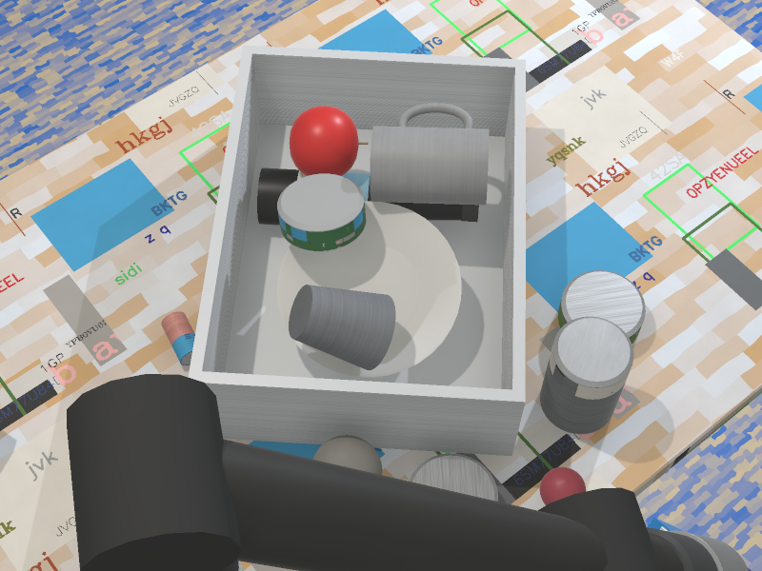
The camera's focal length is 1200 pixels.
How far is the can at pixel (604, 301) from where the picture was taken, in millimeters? 1214 millimetres
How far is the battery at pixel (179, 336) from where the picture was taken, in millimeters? 1201 millimetres
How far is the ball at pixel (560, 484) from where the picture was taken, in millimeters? 1103 millimetres
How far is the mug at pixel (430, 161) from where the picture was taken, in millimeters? 1167 millimetres
